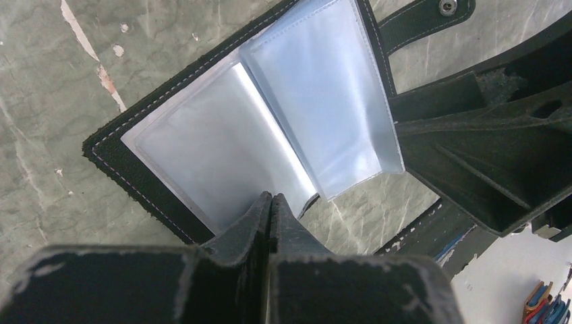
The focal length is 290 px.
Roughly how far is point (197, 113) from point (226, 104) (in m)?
0.014

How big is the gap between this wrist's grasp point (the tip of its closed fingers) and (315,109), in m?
0.051

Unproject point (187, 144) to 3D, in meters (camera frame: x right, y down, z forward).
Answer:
(-0.044, -0.009, 0.133)

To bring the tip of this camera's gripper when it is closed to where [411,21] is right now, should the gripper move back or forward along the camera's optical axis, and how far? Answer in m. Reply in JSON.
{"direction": "forward", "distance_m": 0.022}

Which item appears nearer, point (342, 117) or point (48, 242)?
point (48, 242)

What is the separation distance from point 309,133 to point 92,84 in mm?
99

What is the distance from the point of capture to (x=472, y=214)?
142 millimetres

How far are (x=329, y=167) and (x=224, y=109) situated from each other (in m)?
0.066

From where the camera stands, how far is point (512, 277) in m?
0.445

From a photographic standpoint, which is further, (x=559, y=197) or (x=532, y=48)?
(x=532, y=48)

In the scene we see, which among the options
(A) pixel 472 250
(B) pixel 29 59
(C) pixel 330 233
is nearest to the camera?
(B) pixel 29 59

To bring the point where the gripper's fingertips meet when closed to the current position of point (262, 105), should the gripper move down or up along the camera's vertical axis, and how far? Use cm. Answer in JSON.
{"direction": "up", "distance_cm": 4.7}

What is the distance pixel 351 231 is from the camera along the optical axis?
0.704 ft

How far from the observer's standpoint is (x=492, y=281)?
39.8 cm

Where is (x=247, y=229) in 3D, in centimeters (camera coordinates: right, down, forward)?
(-1.2, 2.1, 9.3)

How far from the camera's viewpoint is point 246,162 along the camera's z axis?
0.149 m

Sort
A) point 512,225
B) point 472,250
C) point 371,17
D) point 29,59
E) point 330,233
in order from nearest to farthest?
point 29,59
point 512,225
point 371,17
point 330,233
point 472,250

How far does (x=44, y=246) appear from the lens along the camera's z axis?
0.116m

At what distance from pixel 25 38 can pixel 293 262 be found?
0.121 meters

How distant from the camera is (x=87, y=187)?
118 millimetres

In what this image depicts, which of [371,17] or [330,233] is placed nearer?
[371,17]

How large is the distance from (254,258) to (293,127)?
0.310 feet

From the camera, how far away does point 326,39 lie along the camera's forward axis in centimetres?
14.0

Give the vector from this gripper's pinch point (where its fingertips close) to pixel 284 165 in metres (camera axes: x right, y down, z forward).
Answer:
(0.006, -0.017, 0.012)

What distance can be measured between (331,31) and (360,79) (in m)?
0.028

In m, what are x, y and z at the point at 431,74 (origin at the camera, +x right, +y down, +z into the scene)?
(0.109, -0.066, 0.215)

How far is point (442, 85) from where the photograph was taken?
0.526ft
